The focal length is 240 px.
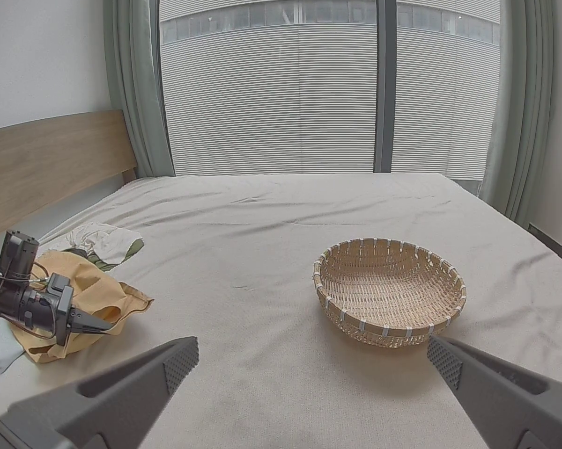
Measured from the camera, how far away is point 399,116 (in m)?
1.202

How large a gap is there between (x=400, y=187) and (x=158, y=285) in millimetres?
1051

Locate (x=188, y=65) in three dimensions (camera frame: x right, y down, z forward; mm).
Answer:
(-602, -986, 1321)

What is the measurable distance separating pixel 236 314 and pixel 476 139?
1606 mm

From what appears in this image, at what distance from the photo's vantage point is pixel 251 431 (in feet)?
0.834

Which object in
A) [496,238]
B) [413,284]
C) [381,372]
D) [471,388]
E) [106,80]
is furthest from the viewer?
[106,80]

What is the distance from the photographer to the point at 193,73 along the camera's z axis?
1340mm

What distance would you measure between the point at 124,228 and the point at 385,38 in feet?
5.037

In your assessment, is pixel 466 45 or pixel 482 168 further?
pixel 482 168

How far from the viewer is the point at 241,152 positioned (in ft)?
4.935

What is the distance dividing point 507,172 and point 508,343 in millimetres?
1378

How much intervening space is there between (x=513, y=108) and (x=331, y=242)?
4.644 ft

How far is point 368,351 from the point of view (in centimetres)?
33.8

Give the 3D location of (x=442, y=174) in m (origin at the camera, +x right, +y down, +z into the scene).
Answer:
(0.995, -0.314, 1.287)

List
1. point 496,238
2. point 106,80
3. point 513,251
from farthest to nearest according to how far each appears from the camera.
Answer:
point 106,80
point 496,238
point 513,251

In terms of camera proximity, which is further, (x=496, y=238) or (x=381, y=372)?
(x=496, y=238)

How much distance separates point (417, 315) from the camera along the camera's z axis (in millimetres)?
383

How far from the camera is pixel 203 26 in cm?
121.0

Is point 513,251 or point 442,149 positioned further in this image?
point 442,149

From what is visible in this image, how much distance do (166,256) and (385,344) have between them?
601 millimetres

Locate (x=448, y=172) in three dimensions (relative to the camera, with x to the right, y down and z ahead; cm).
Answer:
(103.6, -32.6, 127.1)

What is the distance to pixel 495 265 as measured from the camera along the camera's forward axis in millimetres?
465

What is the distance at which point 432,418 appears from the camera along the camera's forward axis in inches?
8.80
